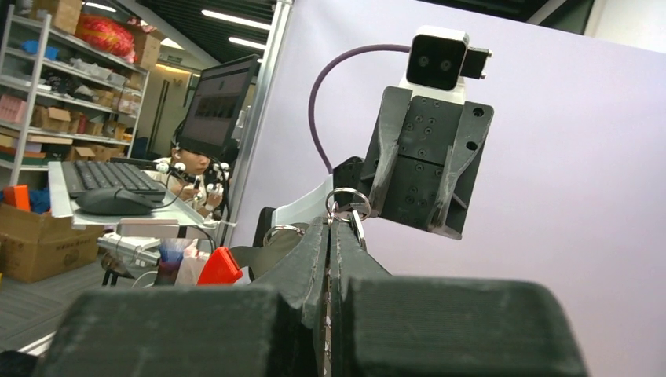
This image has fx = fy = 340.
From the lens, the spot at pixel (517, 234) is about 735mm away.
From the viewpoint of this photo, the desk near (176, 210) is 586mm away.
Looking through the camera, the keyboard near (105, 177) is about 636mm away.
